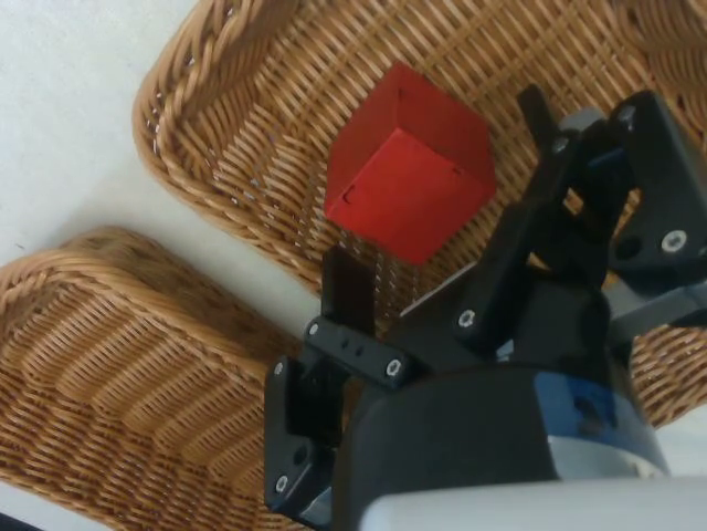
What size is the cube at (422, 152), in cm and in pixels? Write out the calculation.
Real span ≈ 7.2 cm
Edges: (364, 238), (459, 100)
Apparent span = √((459 − 364)² + (238 − 100)²) = 168 px
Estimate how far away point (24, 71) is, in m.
0.301
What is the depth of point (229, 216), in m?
0.269
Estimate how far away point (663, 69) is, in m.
0.270
